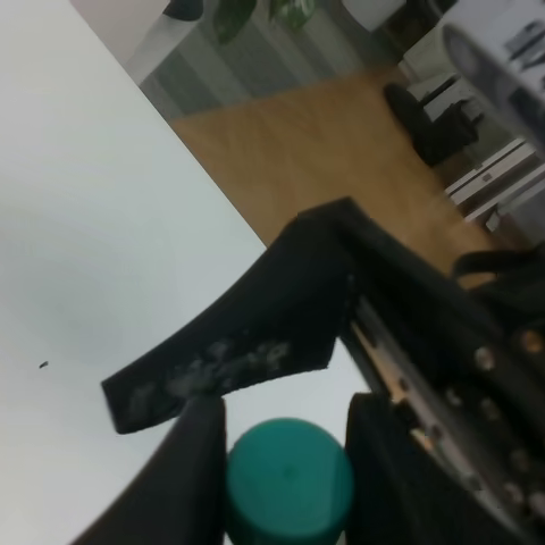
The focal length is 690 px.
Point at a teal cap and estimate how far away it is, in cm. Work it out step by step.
Pixel: (290, 483)
Edges: (226, 481), (352, 481)
Size in the image = 352 − 226 = 126 px
Actual size ≈ 1.9 cm
Depth = focal length × actual size ÷ size in the image = 690 × 1.9 ÷ 126 = 10.4 cm
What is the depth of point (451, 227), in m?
3.292
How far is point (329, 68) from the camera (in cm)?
340.7
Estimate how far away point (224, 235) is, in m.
0.639
